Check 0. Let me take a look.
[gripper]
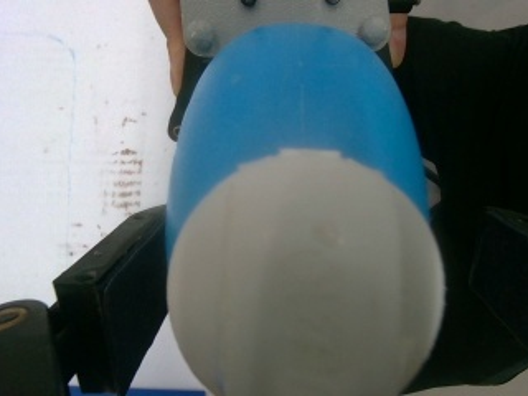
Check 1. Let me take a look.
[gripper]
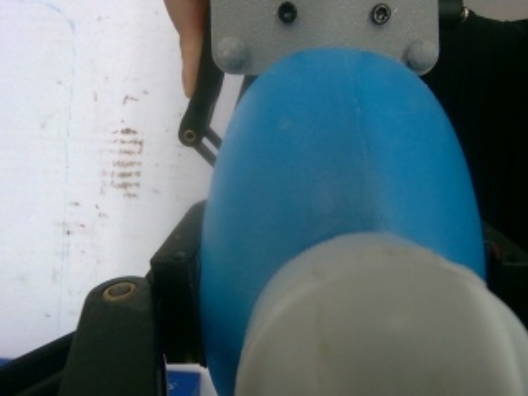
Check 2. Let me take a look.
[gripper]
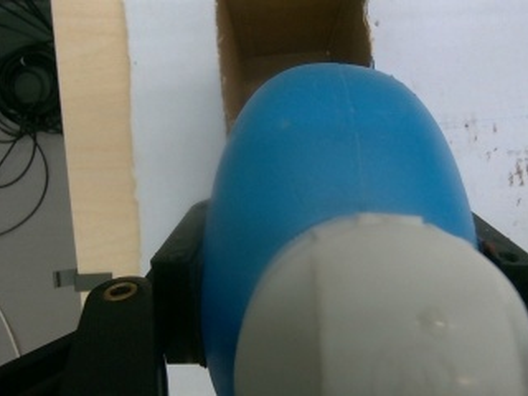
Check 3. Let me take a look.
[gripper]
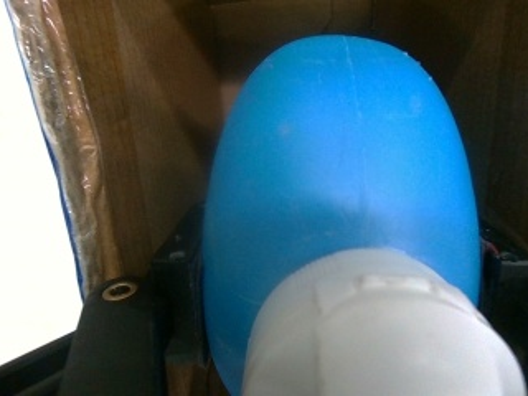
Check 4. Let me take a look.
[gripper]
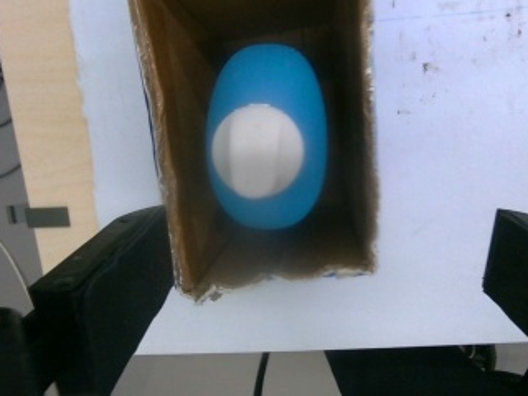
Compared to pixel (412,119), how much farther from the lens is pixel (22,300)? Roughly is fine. 75 centimeters.
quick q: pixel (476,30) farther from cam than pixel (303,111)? Yes.
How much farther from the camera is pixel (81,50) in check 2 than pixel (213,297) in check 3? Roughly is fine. 33 centimeters.
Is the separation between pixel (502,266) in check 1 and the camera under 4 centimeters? No.
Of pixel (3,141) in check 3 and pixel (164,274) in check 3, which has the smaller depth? Pixel (164,274) in check 3.
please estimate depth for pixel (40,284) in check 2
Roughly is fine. 103 centimeters.
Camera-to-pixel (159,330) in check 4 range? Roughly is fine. 36 centimeters.
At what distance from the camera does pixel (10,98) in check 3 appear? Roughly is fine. 23 centimeters.
